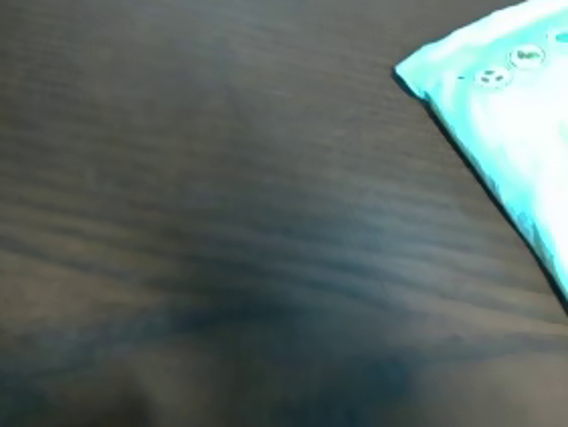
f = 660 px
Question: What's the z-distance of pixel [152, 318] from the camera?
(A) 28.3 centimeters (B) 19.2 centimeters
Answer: (B)

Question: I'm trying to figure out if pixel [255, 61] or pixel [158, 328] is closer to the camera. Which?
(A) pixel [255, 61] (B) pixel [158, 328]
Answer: (B)

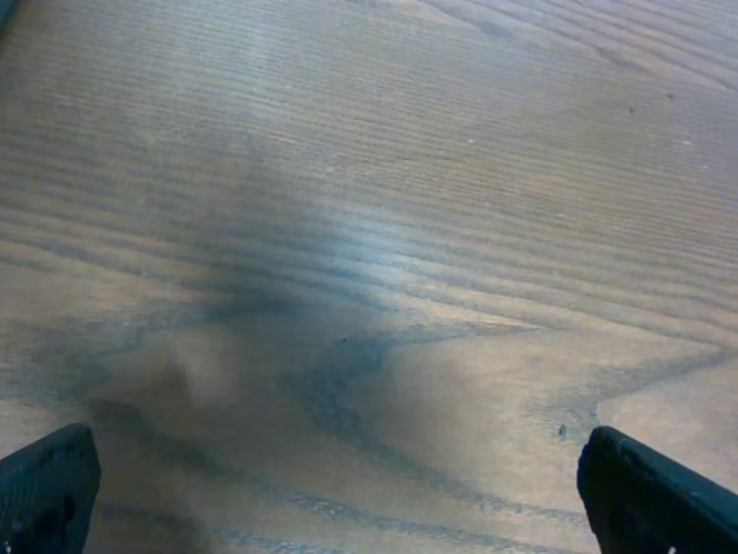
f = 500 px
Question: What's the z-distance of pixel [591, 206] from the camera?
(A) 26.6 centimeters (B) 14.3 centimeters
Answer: (A)

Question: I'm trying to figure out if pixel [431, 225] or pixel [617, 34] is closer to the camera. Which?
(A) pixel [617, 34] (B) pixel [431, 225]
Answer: (B)

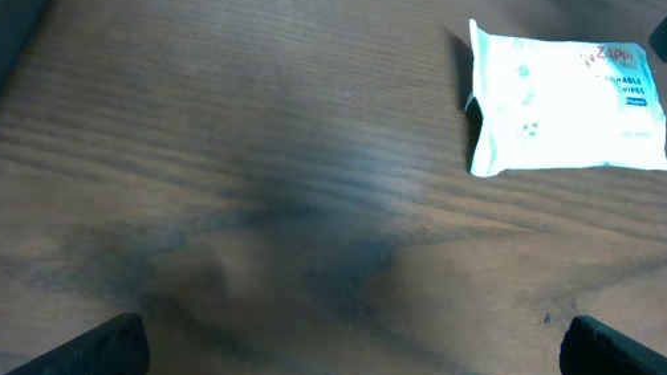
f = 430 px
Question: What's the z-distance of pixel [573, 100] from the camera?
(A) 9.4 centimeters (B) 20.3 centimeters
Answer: (B)

